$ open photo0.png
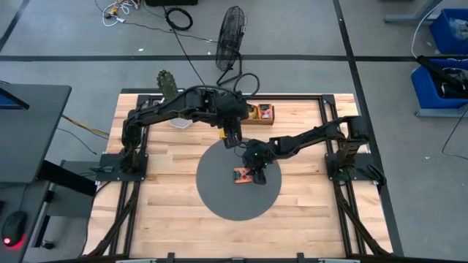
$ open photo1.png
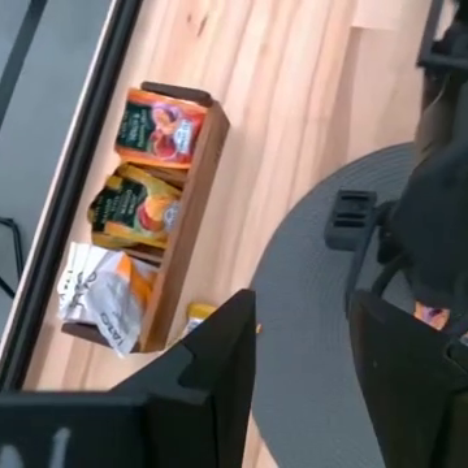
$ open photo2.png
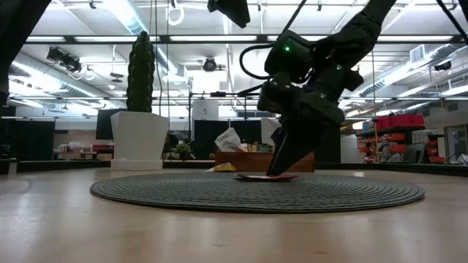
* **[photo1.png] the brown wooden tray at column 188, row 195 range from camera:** 38.1 centimeters
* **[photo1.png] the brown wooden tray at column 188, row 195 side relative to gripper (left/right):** Left
